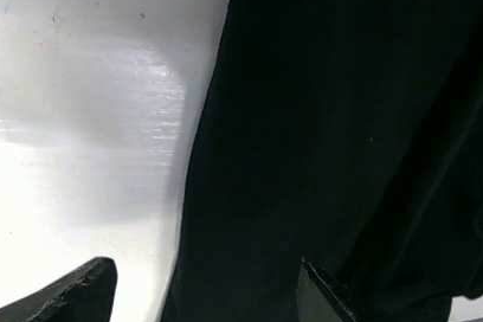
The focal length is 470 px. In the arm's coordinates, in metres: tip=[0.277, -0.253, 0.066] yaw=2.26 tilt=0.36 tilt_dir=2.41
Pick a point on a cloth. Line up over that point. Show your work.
Cloth: pixel (405, 76)
Going straight down, the gripper lands at: (161, 166)
Gap right in the picture ≈ 0.092 m
Gap up in the picture ≈ 0.030 m
Picture right, in the arm's axes = (cos(yaw), sin(yaw)) = (cos(2.26), sin(2.26)) = (-0.636, 0.772)
Picture up, in the arm's axes = (-sin(yaw), cos(yaw)) = (-0.772, -0.636)
Move = gap right × picture right + gap up × picture up = 0.092 × (-0.636, 0.772) + 0.030 × (-0.772, -0.636) = (-0.082, 0.052) m
New position = tip + move = (0.277, -0.253) + (-0.082, 0.052) = (0.195, -0.201) m
Length of the move = √((-0.082)² + 0.052²) = 0.097 m
Lined up to begin with (within 0.02 m)? 0.097 ≥ 0.02, so no
